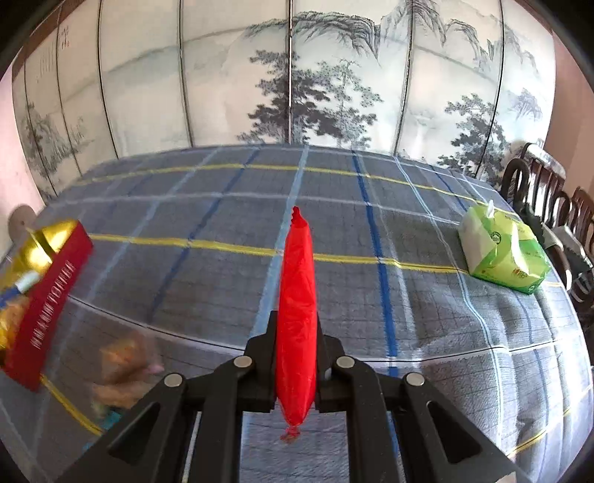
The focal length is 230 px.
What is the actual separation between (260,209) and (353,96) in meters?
0.794

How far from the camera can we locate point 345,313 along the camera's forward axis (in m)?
0.182

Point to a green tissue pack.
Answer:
[501,249]

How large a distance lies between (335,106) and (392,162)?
0.521 meters

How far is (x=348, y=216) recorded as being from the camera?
281mm

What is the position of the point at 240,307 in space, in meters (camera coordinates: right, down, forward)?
(-0.044, 0.042, 0.185)

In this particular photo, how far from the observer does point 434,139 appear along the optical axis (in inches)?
31.88

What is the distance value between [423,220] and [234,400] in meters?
0.317

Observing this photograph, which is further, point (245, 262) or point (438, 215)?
point (438, 215)

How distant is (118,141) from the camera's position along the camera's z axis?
2.796 feet

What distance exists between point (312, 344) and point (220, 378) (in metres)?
0.036

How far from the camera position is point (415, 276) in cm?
21.0

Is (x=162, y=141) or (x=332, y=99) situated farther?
(x=162, y=141)

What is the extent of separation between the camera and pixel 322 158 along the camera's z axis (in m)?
0.424

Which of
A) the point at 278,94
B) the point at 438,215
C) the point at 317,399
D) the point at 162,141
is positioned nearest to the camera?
the point at 317,399

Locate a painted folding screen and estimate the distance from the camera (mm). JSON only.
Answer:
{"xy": [297, 74], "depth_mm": 673}

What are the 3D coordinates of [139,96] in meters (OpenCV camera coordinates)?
(-0.740, -0.780, 0.708)

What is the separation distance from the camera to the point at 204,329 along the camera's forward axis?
0.169 m

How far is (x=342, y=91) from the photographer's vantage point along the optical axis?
721 mm

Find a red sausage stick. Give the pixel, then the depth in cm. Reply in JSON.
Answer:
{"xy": [297, 297], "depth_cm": 9.3}
